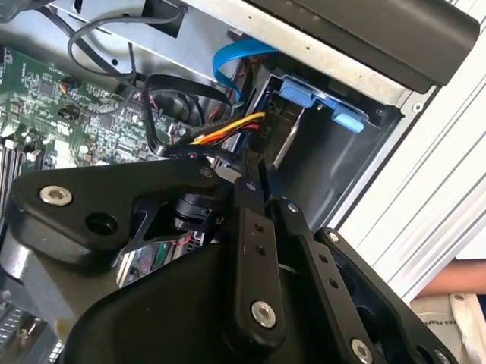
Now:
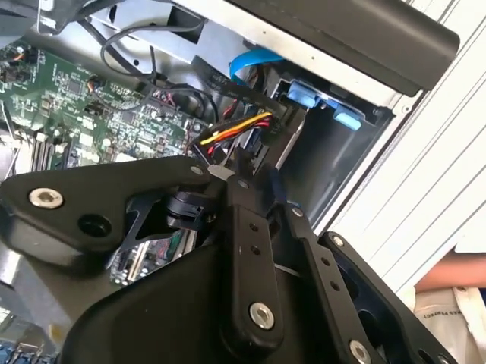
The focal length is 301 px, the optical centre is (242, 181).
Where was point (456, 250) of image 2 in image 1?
[457, 257]
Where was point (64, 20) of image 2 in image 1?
[15, 6]
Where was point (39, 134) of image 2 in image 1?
[7, 141]
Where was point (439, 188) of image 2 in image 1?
[441, 193]
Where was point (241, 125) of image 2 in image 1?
[228, 127]
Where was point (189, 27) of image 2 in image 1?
[167, 18]
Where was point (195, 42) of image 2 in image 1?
[174, 35]
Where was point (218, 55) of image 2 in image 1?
[200, 50]
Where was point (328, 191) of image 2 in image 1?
[327, 202]
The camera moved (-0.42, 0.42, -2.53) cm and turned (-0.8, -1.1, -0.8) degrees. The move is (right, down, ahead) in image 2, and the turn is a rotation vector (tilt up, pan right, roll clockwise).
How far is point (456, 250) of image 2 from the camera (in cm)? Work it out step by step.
Same point in image 1: (457, 257)
Lens distortion: small
Without the rotation = (457, 257) rotated by (0.8, 1.1, 0.8) degrees = (464, 257)
Parallax in x = 464 - 456 = 8 px, too small to triangulate
Estimated depth ≈ 56.2 cm
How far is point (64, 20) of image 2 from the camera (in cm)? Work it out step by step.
Same point in image 1: (15, 6)
Lens distortion: small
Without the rotation = (15, 6) rotated by (0.8, 1.1, 0.8) degrees = (25, 0)
Parallax in x = 25 - 64 = -39 px
Pixels from centre = 25 - 242 = -217 px
Depth = (focal length · move right - pixels from centre · move ahead) / parallax = (301 · (-0.42) - (-217) · (-2.53)) / (-39) = (-126.42 - 549.01) / (-39) = -675.43 / (-39) = 17.3 cm
